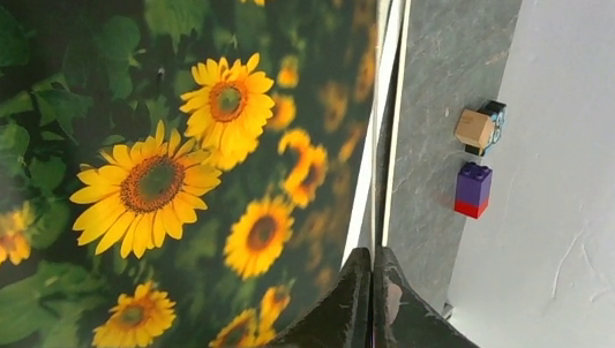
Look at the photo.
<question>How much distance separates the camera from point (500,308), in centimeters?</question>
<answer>Somewhere near 69.7 cm.</answer>
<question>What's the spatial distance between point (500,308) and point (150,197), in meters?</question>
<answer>Just about 0.603 m.</answer>
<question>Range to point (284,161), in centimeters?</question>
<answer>Its depth is about 31.6 cm.</answer>
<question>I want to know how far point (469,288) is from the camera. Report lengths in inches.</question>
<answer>It's 28.5 in away.</answer>
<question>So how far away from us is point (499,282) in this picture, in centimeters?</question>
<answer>Maybe 69.1 cm.</answer>
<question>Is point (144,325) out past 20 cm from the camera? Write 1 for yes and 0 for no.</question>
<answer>1</answer>
